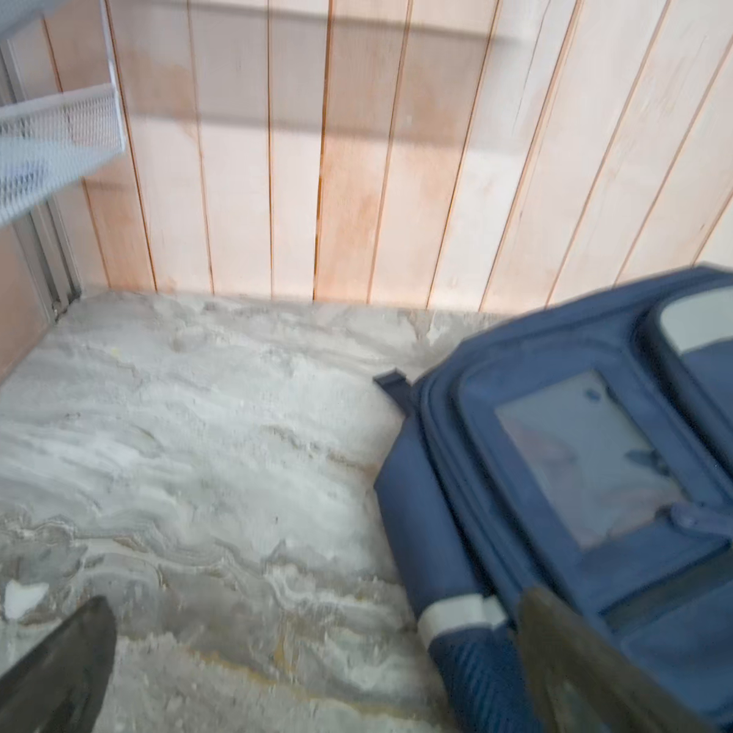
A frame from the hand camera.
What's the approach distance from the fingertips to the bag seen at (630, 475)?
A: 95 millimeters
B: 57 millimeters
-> A
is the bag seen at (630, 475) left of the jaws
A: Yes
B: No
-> B
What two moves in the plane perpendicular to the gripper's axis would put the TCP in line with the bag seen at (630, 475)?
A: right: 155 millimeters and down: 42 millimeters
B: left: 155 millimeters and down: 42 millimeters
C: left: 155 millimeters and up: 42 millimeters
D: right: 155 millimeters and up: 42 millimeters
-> A
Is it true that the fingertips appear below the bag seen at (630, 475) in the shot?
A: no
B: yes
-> B
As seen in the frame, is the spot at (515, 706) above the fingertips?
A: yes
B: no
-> B
